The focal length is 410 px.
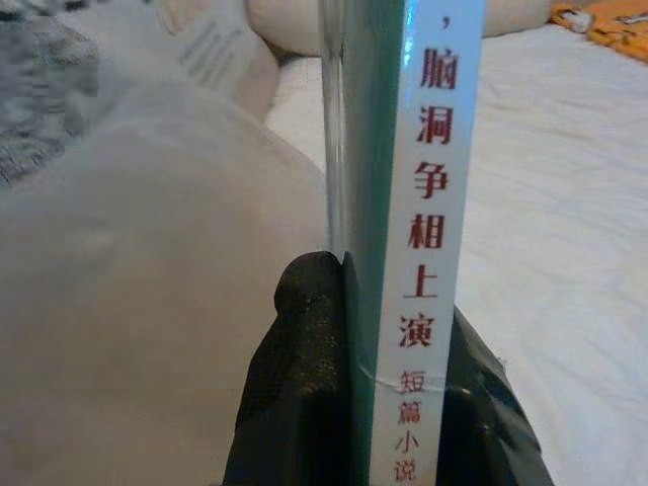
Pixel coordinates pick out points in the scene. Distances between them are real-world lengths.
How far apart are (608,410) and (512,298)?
0.361 feet

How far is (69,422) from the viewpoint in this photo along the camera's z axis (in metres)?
0.111

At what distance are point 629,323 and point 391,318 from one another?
1.218 ft

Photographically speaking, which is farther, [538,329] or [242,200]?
[538,329]

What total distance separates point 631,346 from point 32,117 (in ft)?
1.476

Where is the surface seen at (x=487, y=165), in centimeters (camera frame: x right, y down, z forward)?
(21.7, -10.6, 54.9)

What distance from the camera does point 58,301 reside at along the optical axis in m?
0.129

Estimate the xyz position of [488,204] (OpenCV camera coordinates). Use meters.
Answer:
(0.190, -0.048, 0.480)

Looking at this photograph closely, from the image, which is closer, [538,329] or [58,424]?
[58,424]

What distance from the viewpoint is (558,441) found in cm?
26.6

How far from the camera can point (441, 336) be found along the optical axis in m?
0.058

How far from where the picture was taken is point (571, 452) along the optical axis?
0.859ft

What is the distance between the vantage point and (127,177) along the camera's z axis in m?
0.176

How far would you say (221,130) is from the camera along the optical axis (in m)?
0.241

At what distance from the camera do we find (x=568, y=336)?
32.8 centimetres

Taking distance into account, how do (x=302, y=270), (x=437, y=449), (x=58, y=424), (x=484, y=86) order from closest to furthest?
(x=437, y=449)
(x=302, y=270)
(x=58, y=424)
(x=484, y=86)

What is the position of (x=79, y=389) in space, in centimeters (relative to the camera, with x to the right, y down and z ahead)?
(-7.0, 4.1, 11.6)

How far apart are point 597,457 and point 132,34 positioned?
0.501 m

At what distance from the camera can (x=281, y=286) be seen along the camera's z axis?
8.2 centimetres

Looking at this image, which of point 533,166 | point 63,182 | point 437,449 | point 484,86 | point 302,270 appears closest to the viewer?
point 437,449

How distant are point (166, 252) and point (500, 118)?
63.5cm

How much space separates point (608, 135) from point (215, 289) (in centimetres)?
64.7

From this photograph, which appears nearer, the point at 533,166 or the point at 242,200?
the point at 242,200
